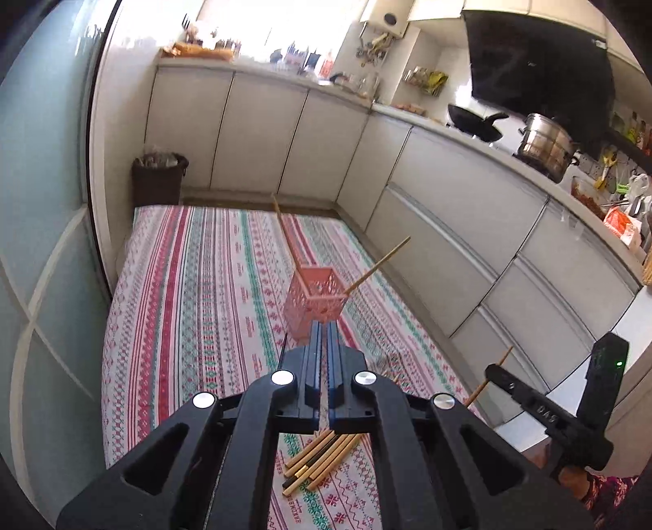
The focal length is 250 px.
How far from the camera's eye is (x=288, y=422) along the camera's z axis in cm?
6.5

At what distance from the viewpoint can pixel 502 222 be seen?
68.3cm

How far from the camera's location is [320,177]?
146.3cm

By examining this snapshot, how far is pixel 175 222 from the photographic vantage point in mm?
517

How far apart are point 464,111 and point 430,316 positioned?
38.57 inches

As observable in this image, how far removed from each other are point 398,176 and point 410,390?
100.1 cm

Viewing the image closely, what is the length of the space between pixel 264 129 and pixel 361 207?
2.262 feet

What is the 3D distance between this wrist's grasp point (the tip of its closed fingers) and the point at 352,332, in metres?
0.343

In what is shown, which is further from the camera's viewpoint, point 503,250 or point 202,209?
point 503,250

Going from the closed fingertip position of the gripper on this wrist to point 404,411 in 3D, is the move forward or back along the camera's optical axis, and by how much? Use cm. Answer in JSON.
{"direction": "back", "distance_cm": 7.0}

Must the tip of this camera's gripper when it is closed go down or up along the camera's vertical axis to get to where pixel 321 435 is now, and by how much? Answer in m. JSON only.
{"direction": "down", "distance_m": 0.186}

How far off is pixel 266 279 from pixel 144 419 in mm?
347

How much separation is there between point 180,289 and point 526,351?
954 mm

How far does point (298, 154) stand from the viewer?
1309mm

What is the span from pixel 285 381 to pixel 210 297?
38.3 cm

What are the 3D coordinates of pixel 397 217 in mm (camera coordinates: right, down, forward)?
(335, -231, 1141)

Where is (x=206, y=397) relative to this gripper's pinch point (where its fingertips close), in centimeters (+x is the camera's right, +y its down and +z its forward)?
(-3.6, 0.5, -6.8)

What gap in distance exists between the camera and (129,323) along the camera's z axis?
29.3 centimetres

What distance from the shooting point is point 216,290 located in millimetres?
421

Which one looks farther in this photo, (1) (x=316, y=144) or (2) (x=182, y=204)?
(1) (x=316, y=144)

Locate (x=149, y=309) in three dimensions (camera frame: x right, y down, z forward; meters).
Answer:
(-0.288, 0.069, 0.333)

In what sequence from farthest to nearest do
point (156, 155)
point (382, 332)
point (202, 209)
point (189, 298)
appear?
point (156, 155) > point (202, 209) > point (382, 332) > point (189, 298)

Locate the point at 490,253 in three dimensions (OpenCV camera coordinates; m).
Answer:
(0.566, -0.045, 0.732)

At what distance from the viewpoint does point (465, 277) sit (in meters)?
0.824

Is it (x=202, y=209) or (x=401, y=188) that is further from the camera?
(x=401, y=188)

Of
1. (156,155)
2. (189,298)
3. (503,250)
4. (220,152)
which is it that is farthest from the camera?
(220,152)

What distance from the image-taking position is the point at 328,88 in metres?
1.088
